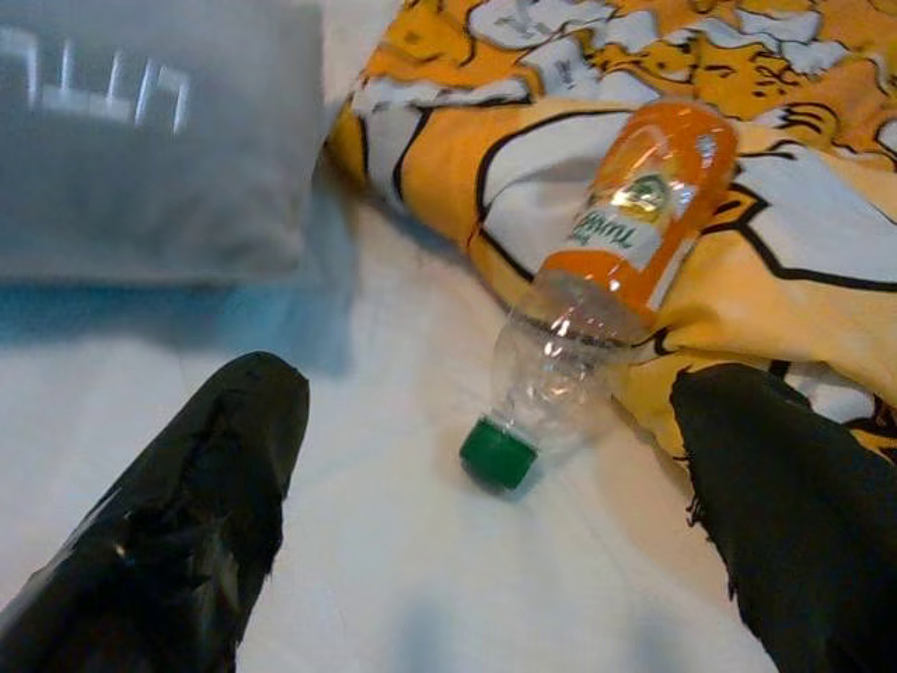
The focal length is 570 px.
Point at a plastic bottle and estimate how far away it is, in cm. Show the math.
Pixel: (590, 304)
Edges: (543, 263), (651, 329)
Size in pixels = √((651 − 543)² + (329 − 263)²) = 127 px
Real size ≈ 5.4 cm
Depth = focal length × real size / size in pixels = 570 × 5.4 / 127 = 24.2 cm
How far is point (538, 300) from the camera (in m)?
0.266
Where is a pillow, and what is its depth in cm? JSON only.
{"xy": [160, 119], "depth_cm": 21.4}
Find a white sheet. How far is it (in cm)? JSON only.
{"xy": [409, 571], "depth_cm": 22.5}
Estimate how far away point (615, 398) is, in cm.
28.1
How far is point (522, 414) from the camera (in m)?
0.271
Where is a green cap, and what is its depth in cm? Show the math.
Pixel: (496, 456)
Edges: (467, 439), (524, 475)
Size in pixels = √((524 − 467)² + (475 − 439)²) = 67 px
Real size ≈ 2.8 cm
Depth = focal length × real size / size in pixels = 570 × 2.8 / 67 = 23.8 cm
